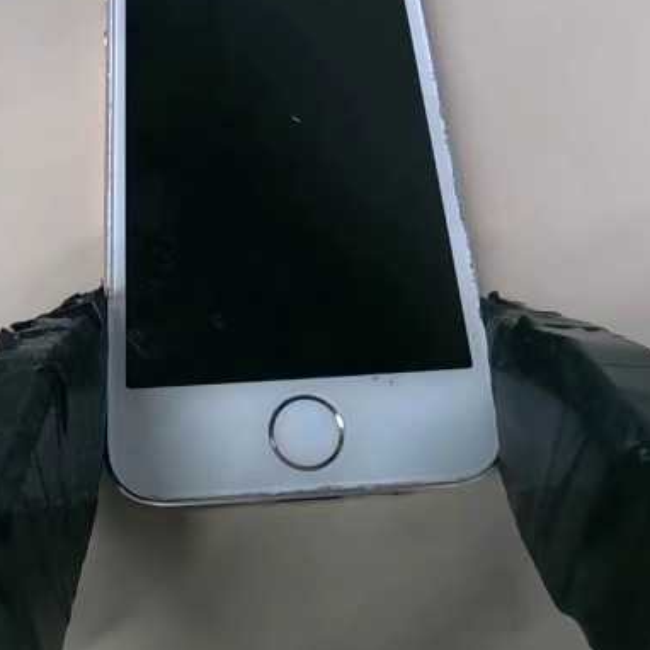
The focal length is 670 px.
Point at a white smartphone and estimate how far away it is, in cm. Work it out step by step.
Pixel: (296, 336)
Edges: (108, 186), (455, 186)
Apparent size = 455 - 108 = 347 px
Real size: about 5.6 cm
Depth = focal length * real size / apparent size = 670 * 5.6 / 347 = 10.8 cm
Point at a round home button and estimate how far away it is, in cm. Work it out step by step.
Pixel: (305, 426)
Edges: (269, 433), (342, 433)
Apparent size = 342 - 269 = 73 px
Real size: about 1.0 cm
Depth = focal length * real size / apparent size = 670 * 1.0 / 73 = 9.2 cm
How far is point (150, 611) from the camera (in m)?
0.09
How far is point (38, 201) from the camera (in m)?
0.12
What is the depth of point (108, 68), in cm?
11.9
